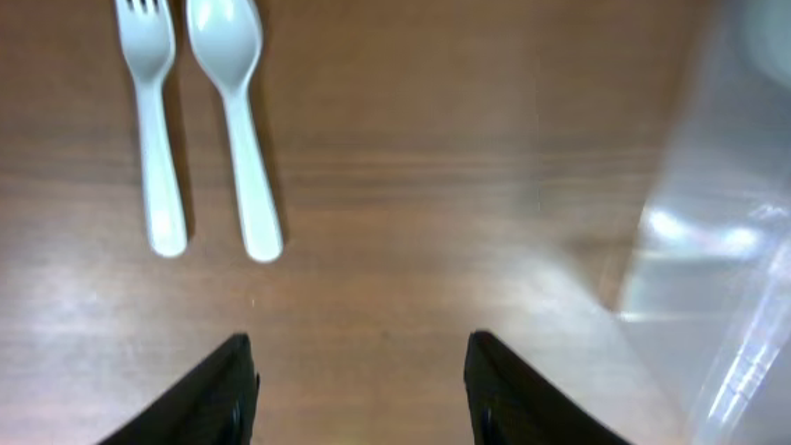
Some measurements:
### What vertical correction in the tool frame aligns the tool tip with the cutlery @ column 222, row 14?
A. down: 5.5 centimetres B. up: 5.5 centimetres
B.

